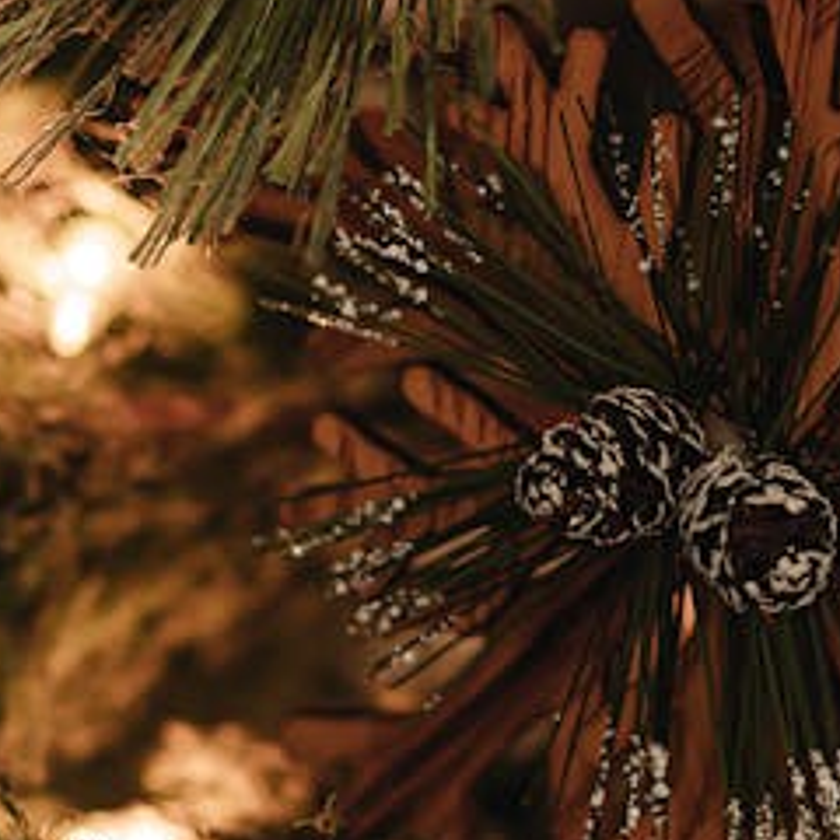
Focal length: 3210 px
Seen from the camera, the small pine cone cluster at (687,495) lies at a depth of 26 centimetres.
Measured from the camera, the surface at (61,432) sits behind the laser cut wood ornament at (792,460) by 7 centimetres.
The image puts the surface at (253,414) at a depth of 35 centimetres.
